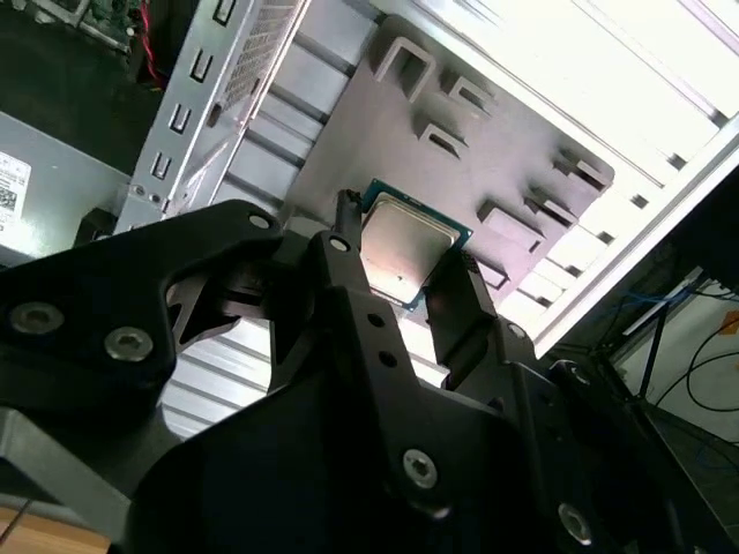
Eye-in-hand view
- How long would a straight line from pixel (204, 129) to pixel (709, 464) be?
[A] 2242 millimetres [B] 7887 millimetres [C] 4205 millimetres
- [A]
- Pixel (388, 278) from pixel (358, 38), distance?
[A] 1747 millimetres [B] 891 millimetres [C] 232 millimetres [D] 455 millimetres
- [C]
- Find the depth of pixel (350, 95).
[A] 1262 millimetres [B] 517 millimetres [C] 331 millimetres [D] 808 millimetres
- [C]
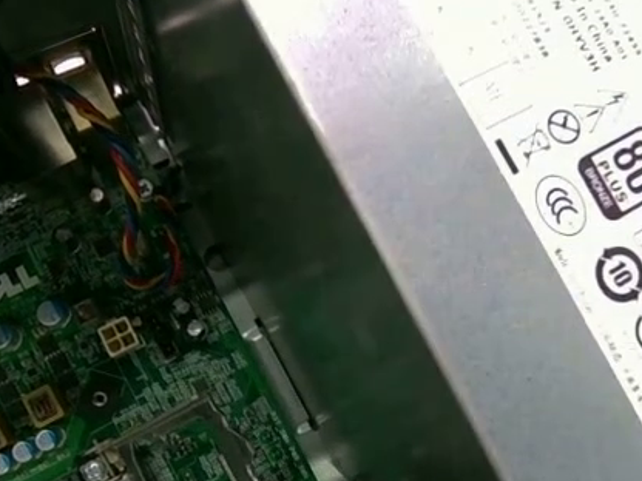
- How long would a straight line from pixel (165, 443) to pixel (221, 455) be?
- 19 millimetres.
- Pixel (195, 133) from pixel (310, 218), distance?
[A] 17 millimetres [B] 35 millimetres [C] 71 millimetres
- [C]
- Find the depth of pixel (165, 443).
[A] 137 millimetres [B] 193 millimetres
- [B]
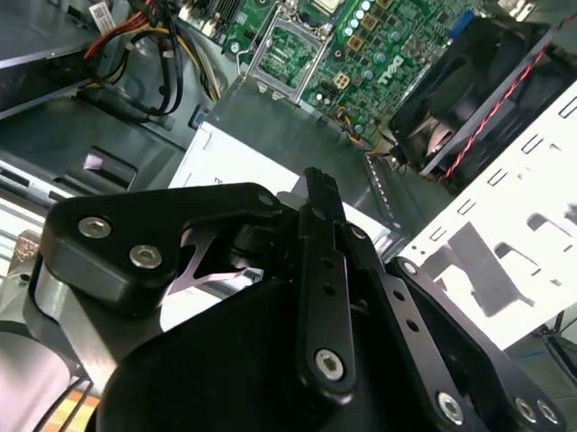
- How long would a straight line from pixel (521, 327) to pixel (147, 199) be?
[A] 570 millimetres [B] 383 millimetres [C] 847 millimetres
- [A]
- Pixel (242, 344) from pixel (97, 107), distance?
[A] 189 millimetres [B] 338 millimetres
- [B]
- Find the depth of pixel (147, 199).
[A] 47 millimetres [B] 339 millimetres [C] 91 millimetres [D] 175 millimetres
- [C]
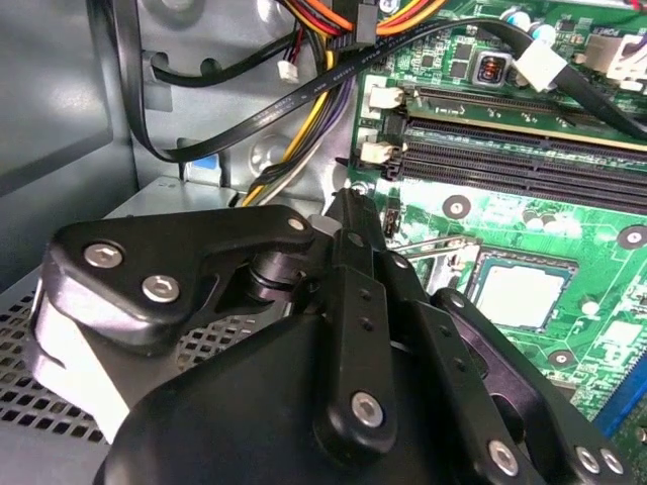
- How long would a straight line from pixel (99, 432) to pixel (293, 440) be?
[A] 35 millimetres [B] 56 millimetres
- [B]
- Pixel (358, 110) from pixel (542, 425), distance?
[A] 123 millimetres [B] 63 millimetres [C] 16 millimetres [D] 32 millimetres
- [A]
- Find the depth of pixel (442, 71).
[A] 44 millimetres [B] 149 millimetres [C] 80 millimetres
- [B]
